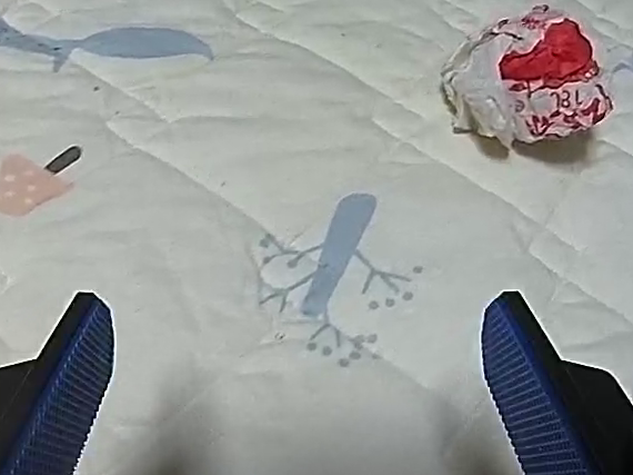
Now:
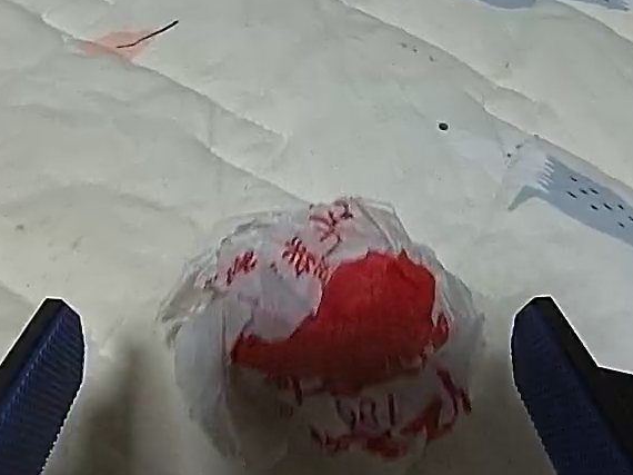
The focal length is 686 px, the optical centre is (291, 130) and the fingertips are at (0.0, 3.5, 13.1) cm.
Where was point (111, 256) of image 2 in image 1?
[400, 55]
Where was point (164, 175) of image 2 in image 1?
[420, 24]
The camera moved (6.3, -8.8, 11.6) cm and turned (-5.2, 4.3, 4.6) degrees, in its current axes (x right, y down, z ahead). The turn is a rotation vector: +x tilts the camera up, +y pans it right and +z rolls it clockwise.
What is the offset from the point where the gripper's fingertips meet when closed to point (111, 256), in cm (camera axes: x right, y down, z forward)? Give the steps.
Same point in image 1: (400, 55)
Lens distortion: small
Without the rotation = (400, 55) rotated by (5.2, -4.3, -4.6) degrees = (340, -14)
Shift in y = -14 − 256 = -270 px
Pixels from centre = -14 − 130 = -144 px
Depth = (focal length × move down − pixels from centre × move ahead) ÷ shift = (686 × (-8.8) − (-144) × 11.6) ÷ (-270) = (-6036.8 − (-1670.4)) ÷ (-270) = -4366.4 ÷ (-270) = 16.2 cm
Right of the camera ≈ -4.4 cm
Down from the camera ≈ 3.1 cm
From the fingertips = (right, down, depth) − fingertips = (-4.4, 3.1, 16.2) − (0.0, 3.5, 13.1) = (-4.4, -0.4, 3.1) cm
Would the fingertips close on that exact spot? no
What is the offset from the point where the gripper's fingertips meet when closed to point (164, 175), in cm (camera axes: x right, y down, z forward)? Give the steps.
Same point in image 1: (420, 24)
Lens distortion: small
Without the rotation = (420, 24) rotated by (5.2, -4.3, -4.6) degrees = (358, -47)
Shift in y = -47 − 175 = -222 px
Pixels from centre = -47 − 130 = -177 px
Depth = (focal length × move down − pixels from centre × move ahead) ÷ shift = (686 × (-8.8) − (-177) × 11.6) ÷ (-222) = (-6036.8 − (-2053.2)) ÷ (-222) = -3983.6 ÷ (-222) = 17.9 cm
Right of the camera = (x − centre x) × depth ÷ focal length = (164 − 291) × 17.9 ÷ 686 = -3.3 cm
Down from the camera = (y − centre y) × depth ÷ focal length = (175 − 130) × 17.9 ÷ 686 = 1.2 cm
From the fingertips = (right, down, depth) − fingertips = (-3.3, 1.2, 17.9) − (0.0, 3.5, 13.1) = (-3.3, -2.3, 4.8) cm
Would the fingertips close on that exact spot? no
